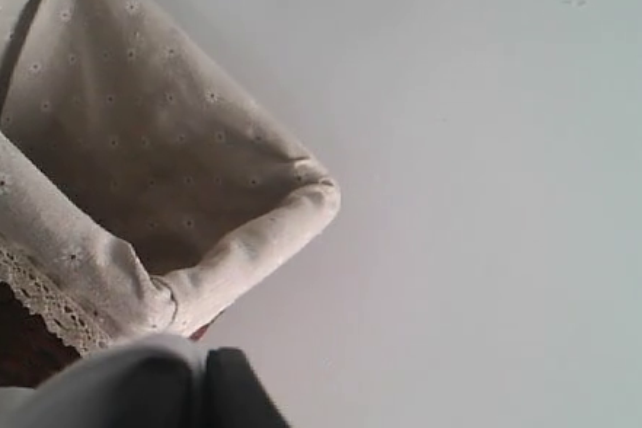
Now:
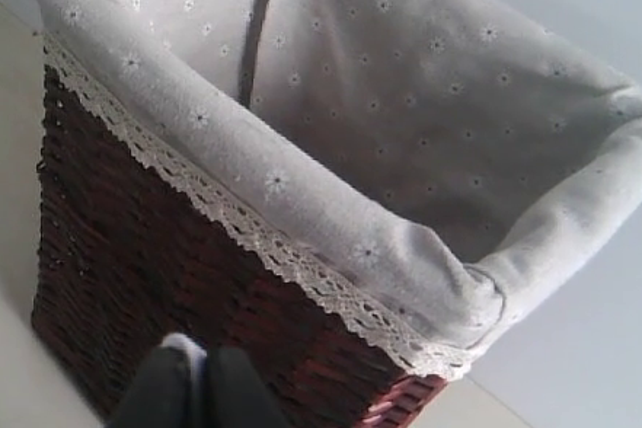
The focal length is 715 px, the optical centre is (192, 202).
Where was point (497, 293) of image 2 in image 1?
[172, 300]
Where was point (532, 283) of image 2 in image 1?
[201, 296]
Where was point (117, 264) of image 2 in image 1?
out of view
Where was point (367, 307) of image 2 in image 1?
[67, 309]
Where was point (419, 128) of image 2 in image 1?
[149, 169]
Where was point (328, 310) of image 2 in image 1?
[32, 312]
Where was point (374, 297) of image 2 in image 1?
[74, 300]
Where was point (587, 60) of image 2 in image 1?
[282, 132]
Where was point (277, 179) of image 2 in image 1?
[1, 182]
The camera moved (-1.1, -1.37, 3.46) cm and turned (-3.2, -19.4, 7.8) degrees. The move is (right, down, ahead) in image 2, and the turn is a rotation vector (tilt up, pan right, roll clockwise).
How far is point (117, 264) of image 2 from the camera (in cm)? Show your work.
Same point in image 1: out of view, so can't triangulate
Depth ≈ 45.6 cm
